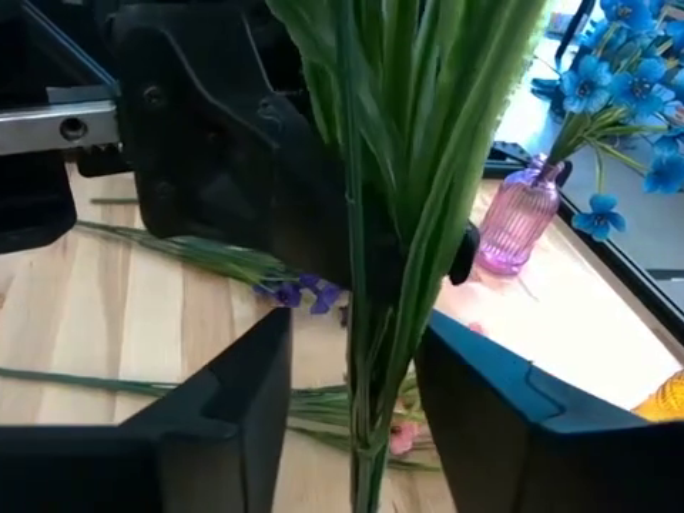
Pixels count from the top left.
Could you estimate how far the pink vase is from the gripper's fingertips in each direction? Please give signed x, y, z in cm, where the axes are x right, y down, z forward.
(19.6, -6.8, 35.0)
